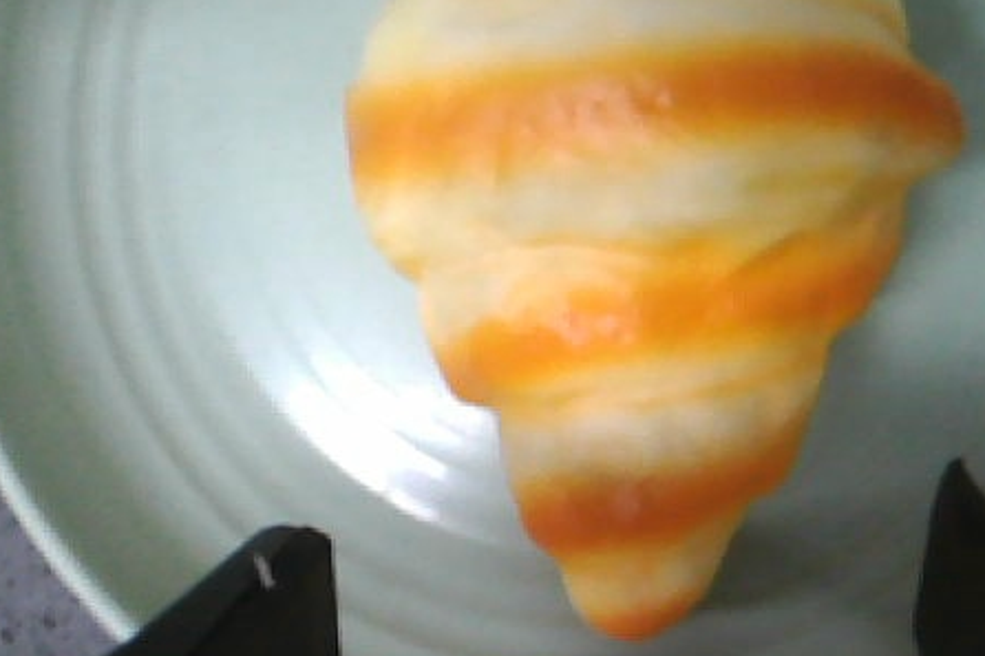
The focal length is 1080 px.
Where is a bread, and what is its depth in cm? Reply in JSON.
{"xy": [648, 118], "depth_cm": 12.6}
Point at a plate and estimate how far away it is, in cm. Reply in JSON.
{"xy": [182, 347], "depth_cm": 17.9}
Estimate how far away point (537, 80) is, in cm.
13.1
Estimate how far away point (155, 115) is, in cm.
18.1
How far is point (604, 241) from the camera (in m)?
0.132
